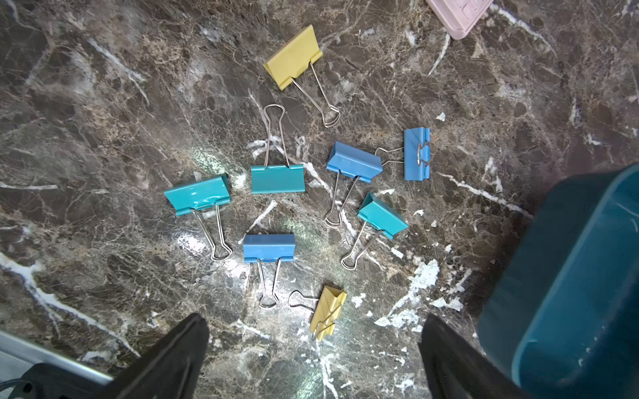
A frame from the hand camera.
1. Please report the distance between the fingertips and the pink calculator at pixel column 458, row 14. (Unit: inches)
Roughly 11.2 inches.
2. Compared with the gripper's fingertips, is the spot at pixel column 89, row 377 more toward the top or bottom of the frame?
The spot at pixel column 89, row 377 is nearer the bottom of the frame than the gripper's fingertips.
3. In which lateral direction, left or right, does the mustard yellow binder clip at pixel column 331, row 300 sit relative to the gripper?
Hmm, right.
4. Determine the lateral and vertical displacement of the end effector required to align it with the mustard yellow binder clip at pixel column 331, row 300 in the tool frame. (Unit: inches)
The gripper should go 0.8 inches right and 4.3 inches down.
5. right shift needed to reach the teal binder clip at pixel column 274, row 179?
no
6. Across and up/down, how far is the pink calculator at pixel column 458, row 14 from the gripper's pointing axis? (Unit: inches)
The alignment correction needed for the pink calculator at pixel column 458, row 14 in the gripper's frame is 5.5 inches right and 5.5 inches up.
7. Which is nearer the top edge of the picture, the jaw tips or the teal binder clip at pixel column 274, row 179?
The teal binder clip at pixel column 274, row 179 is nearer the top of the picture than the jaw tips.
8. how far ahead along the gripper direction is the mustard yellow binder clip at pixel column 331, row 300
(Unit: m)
Estimated 0.105 meters.
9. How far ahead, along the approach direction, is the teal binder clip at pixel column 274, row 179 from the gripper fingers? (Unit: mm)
Approximately 136 millimeters.
